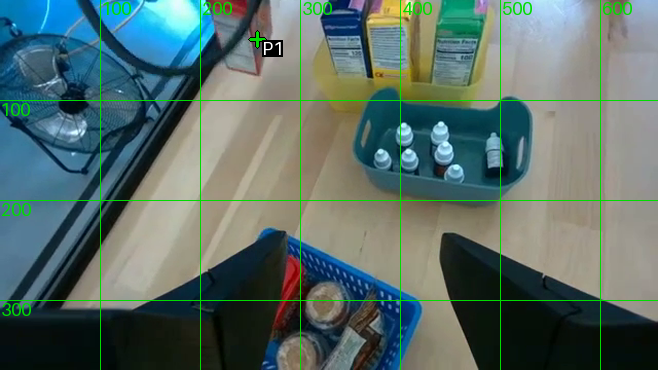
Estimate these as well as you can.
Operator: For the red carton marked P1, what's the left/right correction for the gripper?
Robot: 0.091 meters left
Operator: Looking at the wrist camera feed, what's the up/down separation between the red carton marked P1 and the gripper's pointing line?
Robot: 0.084 meters up
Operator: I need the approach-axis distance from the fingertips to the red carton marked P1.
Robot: 0.292 meters
